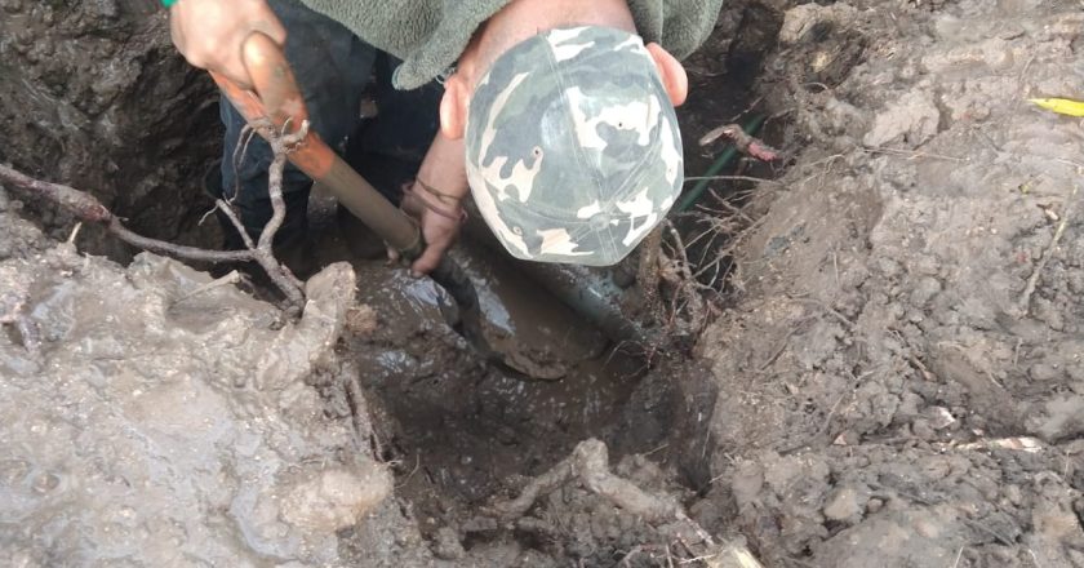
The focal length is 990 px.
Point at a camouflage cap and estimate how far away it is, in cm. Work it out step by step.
Location: (574, 147)
Opposite edges: (567, 261), (580, 29)
Span in pixels = √((580 − 567)² + (261 − 29)²) = 232 px
Physical span ≈ 18.7 cm
Distance from the camera = focal length × physical span / span in pixels = 990 × 18.7 / 232 = 79.8 cm
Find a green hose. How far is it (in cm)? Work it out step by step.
Location: (718, 167)
Opposite edges: (678, 212), (763, 115)
Span in pixels = √((763 − 678)² + (212 − 115)²) = 129 px
Physical span ≈ 17.8 cm
Distance from the camera = focal length × physical span / span in pixels = 990 × 17.8 / 129 = 136.6 cm
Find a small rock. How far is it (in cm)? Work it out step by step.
Location: (337, 497)
Opposite edges: (283, 515), (390, 479)
Span in pixels = √((390 − 283)² + (515 − 479)²) = 113 px
Physical span ≈ 9.2 cm
Distance from the camera = focal length × physical span / span in pixels = 990 × 9.2 / 113 = 80.6 cm
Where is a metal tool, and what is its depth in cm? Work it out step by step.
Location: (350, 182)
Opposite edges: (241, 48), (520, 373)
Span in pixels = √((520 − 241)² + (373 − 48)²) = 428 px
Physical span ≈ 45.8 cm
Distance from the camera = focal length × physical span / span in pixels = 990 × 45.8 / 428 = 105.9 cm
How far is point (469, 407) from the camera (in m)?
1.365
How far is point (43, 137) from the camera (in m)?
1.159
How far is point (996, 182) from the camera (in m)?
0.968
